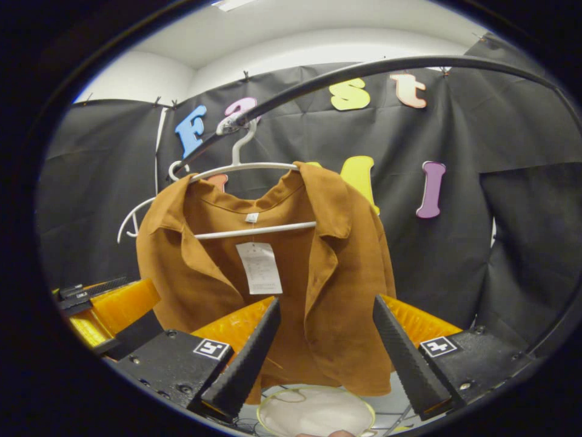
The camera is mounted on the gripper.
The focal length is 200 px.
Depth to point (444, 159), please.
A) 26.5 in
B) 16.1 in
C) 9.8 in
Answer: A
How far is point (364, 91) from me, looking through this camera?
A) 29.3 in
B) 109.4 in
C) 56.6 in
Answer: A
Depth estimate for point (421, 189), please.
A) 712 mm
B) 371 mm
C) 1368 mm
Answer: A
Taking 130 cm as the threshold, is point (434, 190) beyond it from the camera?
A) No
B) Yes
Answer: A
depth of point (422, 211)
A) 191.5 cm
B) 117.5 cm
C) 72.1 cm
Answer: C
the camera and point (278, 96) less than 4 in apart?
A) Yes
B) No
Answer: B
